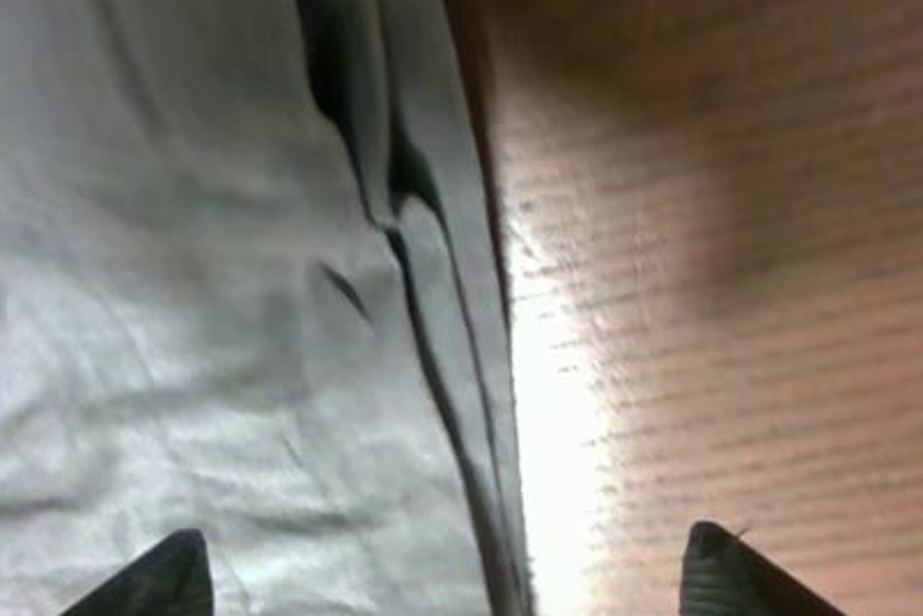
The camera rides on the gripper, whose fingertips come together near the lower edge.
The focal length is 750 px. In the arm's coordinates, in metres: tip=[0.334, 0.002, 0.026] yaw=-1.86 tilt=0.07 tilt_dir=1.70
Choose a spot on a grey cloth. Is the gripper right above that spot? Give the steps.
Grey cloth: at (109, 302)
Going straight down, the gripper lands at: (454, 433)
Gap right in the image ≈ -0.055 m
Gap up in the image ≈ 0.022 m
Image right, in the arm's axes = (cos(yaw), sin(yaw)) = (cos(-1.86), sin(-1.86)) = (-0.285, -0.958)
Image up, in the arm's axes = (-sin(yaw), cos(yaw)) = (0.958, -0.285)
Move = gap right × image right + gap up × image up = -0.055 × (-0.285, -0.958) + 0.022 × (0.958, -0.285) = (0.037, 0.046) m
Goal = tip + move = (0.334, 0.002) + (0.037, 0.046) = (0.371, 0.048) m
Distance to move = √(0.037² + 0.046²) = 0.059 m
Lined up (within 0.02 m)? 0.059 ≥ 0.02, so no
